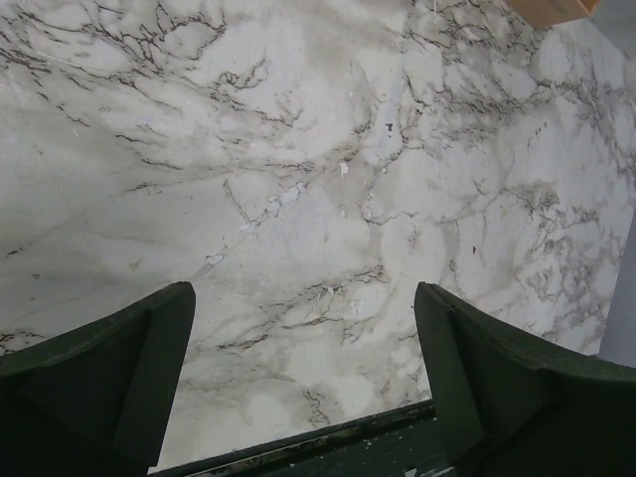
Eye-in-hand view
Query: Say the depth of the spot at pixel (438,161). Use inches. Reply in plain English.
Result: The spot at pixel (438,161) sits 11.5 in from the camera.
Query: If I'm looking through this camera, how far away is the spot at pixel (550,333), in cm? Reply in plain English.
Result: The z-distance from the camera to the spot at pixel (550,333) is 49.5 cm.
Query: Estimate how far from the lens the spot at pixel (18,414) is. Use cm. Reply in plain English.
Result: The z-distance from the camera to the spot at pixel (18,414) is 6.3 cm.
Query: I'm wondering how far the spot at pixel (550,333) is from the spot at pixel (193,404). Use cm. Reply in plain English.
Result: Going straight from the spot at pixel (193,404) to the spot at pixel (550,333) covers 46.3 cm.
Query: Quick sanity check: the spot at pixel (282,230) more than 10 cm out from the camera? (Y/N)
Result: Y
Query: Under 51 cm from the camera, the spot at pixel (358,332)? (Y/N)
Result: Y
